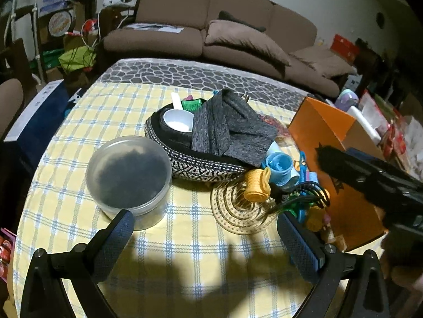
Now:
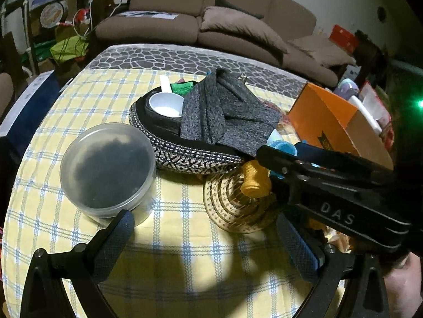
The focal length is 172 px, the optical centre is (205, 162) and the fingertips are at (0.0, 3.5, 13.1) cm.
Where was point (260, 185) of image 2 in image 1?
[261, 191]
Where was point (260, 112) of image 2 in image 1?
[259, 128]
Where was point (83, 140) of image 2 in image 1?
[104, 150]
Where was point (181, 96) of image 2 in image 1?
[191, 112]
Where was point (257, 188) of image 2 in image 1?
[258, 193]
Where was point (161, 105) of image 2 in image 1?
[174, 120]
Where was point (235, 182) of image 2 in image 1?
[239, 189]
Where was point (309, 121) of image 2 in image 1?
[308, 133]
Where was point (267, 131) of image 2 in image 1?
[266, 144]
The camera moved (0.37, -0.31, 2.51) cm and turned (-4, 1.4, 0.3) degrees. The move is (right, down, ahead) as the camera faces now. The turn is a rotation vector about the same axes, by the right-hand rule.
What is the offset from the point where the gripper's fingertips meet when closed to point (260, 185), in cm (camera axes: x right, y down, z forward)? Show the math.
Match in image 1: (261, 191)
Lens distortion: small
Corrected for the turn = (261, 191) rotated by (4, -1.4, -0.3) degrees = (256, 178)
Parallax in y = 178 − 185 = -7 px, too small to triangulate
Depth ≈ 15.0 cm
Right of the camera ≈ 5.1 cm
Down from the camera ≈ 2.1 cm
Offset = (right, down, depth) − fingertips = (5.1, 2.1, 15.0) − (0.0, 3.5, 13.1) = (5.1, -1.4, 1.9) cm
Is that point where the fingertips would close? no
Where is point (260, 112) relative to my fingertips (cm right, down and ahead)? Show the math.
Match in image 1: (259, 128)
Lens distortion: small
Corrected for the turn = (259, 128) rotated by (4, -1.4, -0.3) degrees = (255, 115)
Parallax in x = 255 − 260 = -5 px, too small to triangulate
Depth ≈ 15.8 cm
Right of the camera ≈ 5.4 cm
Down from the camera ≈ -4.9 cm
Offset = (right, down, depth) − fingertips = (5.4, -4.9, 15.8) − (0.0, 3.5, 13.1) = (5.4, -8.4, 2.7) cm
Is that point where the fingertips would close? no
